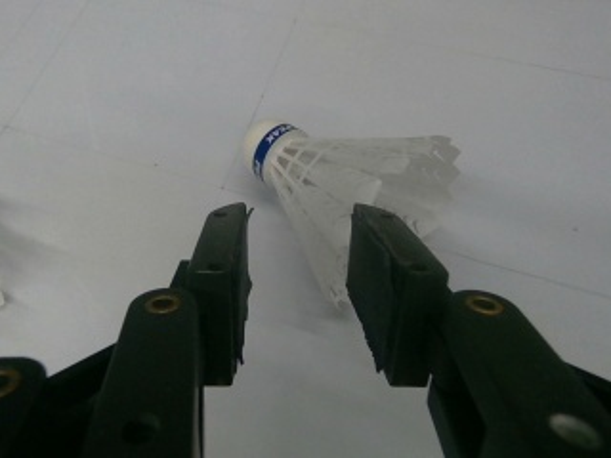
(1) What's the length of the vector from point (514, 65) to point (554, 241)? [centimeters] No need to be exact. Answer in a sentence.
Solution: distance from point (514, 65) to point (554, 241) is roughly 9 centimeters
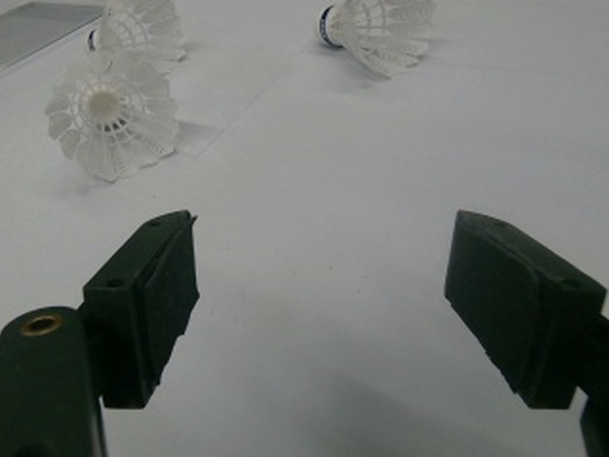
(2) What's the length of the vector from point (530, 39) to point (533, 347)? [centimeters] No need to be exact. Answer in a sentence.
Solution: distance from point (530, 39) to point (533, 347) is roughly 27 centimeters
